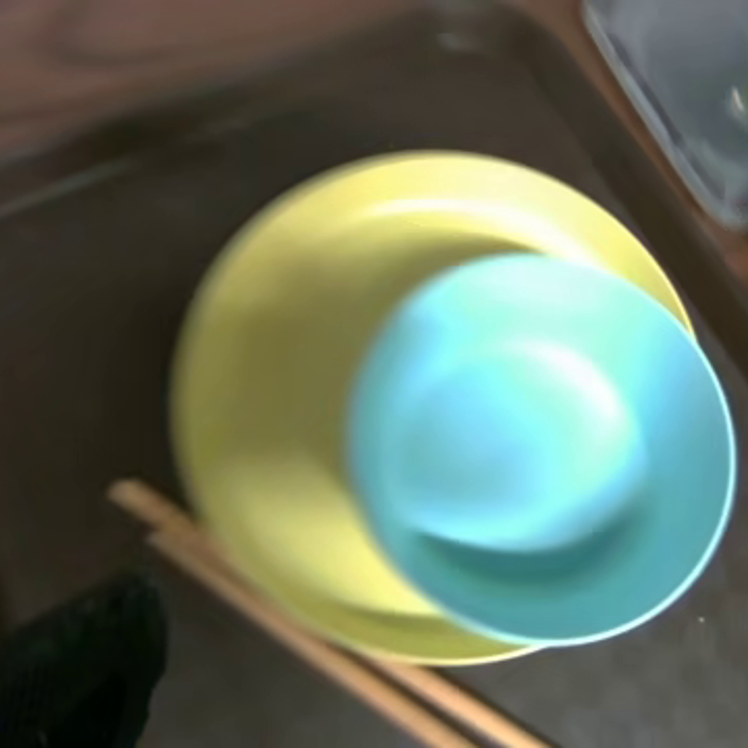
**Question:** Closer to the jaws, the light blue bowl at [545, 445] or is it the yellow plate at [402, 215]?
**Answer:** The light blue bowl.

